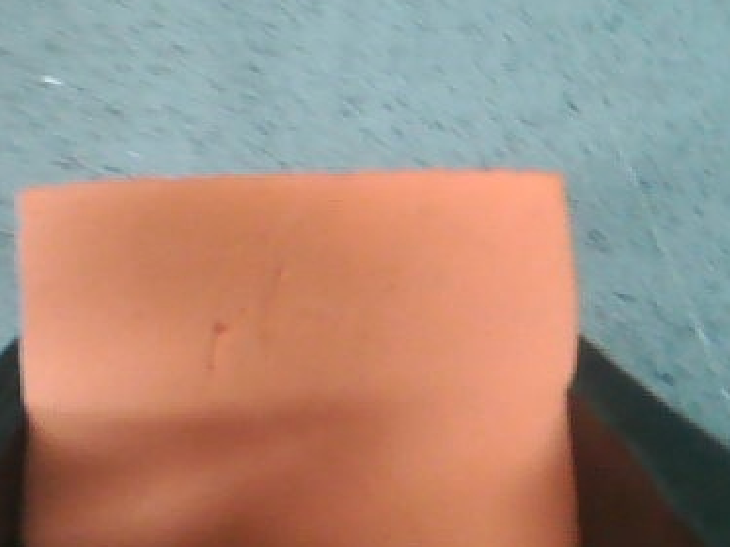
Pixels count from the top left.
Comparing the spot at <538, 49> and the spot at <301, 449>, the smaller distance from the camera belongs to the spot at <301, 449>.
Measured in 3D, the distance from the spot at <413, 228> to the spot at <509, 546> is 32 mm.
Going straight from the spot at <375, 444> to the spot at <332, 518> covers 8 mm.
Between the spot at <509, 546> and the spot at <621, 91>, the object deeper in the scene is the spot at <621, 91>.
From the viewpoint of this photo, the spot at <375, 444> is 96 mm away.
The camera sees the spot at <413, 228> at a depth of 99 mm.
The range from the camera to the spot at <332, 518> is 95 mm.
